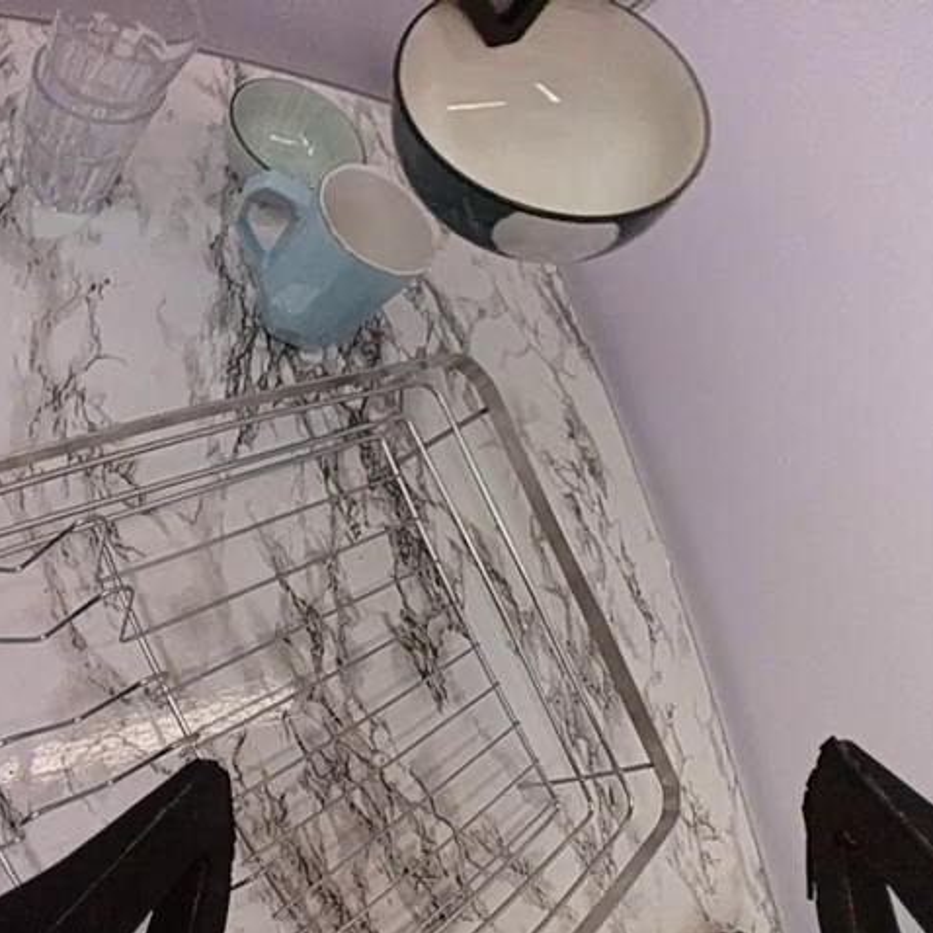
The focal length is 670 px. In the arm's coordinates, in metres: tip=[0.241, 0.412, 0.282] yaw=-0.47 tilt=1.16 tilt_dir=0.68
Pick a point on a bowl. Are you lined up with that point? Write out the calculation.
Bowl: pixel (549, 145)
Spot straight below the gripper: (129, 784)
Gap right in the picture ≈ 0.041 m
Gap up in the picture ≈ 0.231 m
Picture right, in the arm's axes = (cos(yaw), sin(yaw)) = (cos(-0.47), sin(-0.47)) = (0.892, -0.453)
Picture up, in the arm's axes = (-sin(yaw), cos(yaw)) = (0.453, 0.892)
Move = gap right × picture right + gap up × picture up = 0.041 × (0.892, -0.453) + 0.231 × (0.453, 0.892) = (0.141, 0.187) m
New position = tip + move = (0.241, 0.412) + (0.141, 0.187) = (0.382, 0.599) m
Length of the move = √(0.141² + 0.187²) = 0.234 m
Lined up (within 0.02 m)? 0.234 ≥ 0.02, so no
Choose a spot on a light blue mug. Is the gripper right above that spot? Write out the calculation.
Light blue mug: pixel (358, 235)
Spot straight below the gripper: (129, 784)
Gap right in the picture ≈ 0.035 m
Gap up in the picture ≈ 0.303 m
Picture right, in the arm's axes = (cos(yaw), sin(yaw)) = (cos(-0.47), sin(-0.47)) = (0.892, -0.453)
Picture up, in the arm's axes = (-sin(yaw), cos(yaw)) = (0.453, 0.892)
Move = gap right × picture right + gap up × picture up = 0.035 × (0.892, -0.453) + 0.303 × (0.453, 0.892) = (0.168, 0.254) m
New position = tip + move = (0.241, 0.412) + (0.168, 0.254) = (0.409, 0.666) m
Length of the move = √(0.168² + 0.254²) = 0.305 m
Lined up (within 0.02 m)? 0.305 ≥ 0.02, so no
